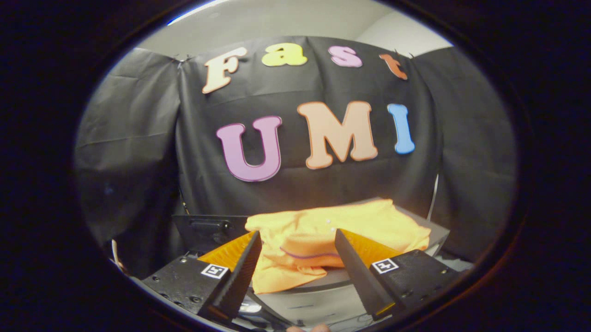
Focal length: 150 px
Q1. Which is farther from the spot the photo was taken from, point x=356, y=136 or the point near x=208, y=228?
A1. Point x=356, y=136

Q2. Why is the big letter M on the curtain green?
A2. The big letter M is actually orange, not green.

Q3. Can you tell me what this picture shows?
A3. A fisheye view shows a two-fingered gripper in front of a crumpled orange cloth, with colourful letters spelling "Fast UMI" on a black curtain behind it.

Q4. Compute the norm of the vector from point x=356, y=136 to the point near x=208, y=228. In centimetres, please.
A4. 69.9 centimeters

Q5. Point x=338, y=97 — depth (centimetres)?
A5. 57.4 centimeters

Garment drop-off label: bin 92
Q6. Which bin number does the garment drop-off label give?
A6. The label gives bin 92.

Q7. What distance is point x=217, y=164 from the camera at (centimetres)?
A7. 62.0 centimeters

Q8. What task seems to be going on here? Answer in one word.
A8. Folding

